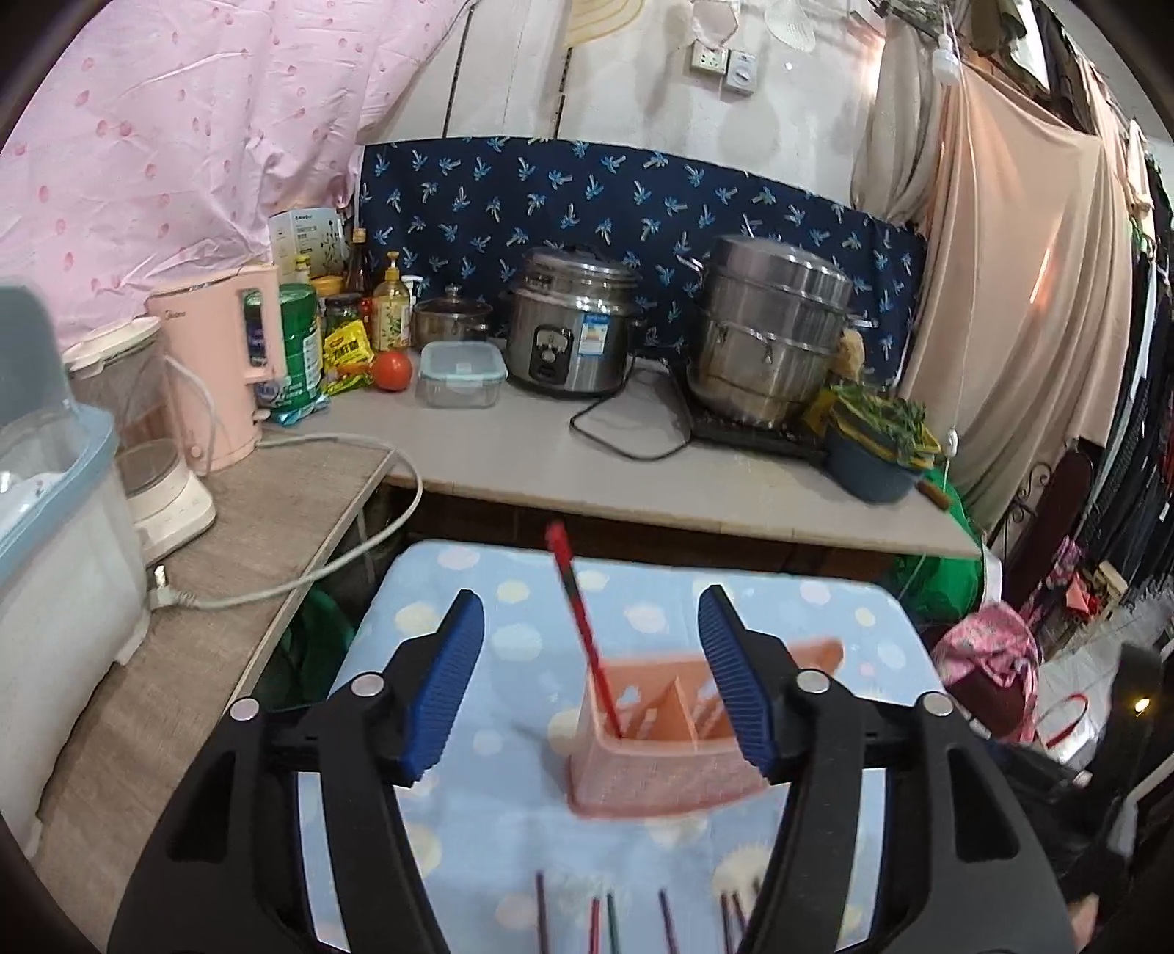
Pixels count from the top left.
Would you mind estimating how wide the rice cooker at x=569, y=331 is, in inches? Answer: 9.0 in
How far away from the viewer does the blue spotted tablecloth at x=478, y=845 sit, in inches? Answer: 9.5 in
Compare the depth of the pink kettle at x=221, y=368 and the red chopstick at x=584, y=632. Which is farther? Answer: The pink kettle
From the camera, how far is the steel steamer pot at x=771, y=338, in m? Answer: 0.668 m
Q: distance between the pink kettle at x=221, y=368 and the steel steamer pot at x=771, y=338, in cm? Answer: 79.7 cm
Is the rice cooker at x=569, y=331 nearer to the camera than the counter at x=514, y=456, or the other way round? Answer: The counter
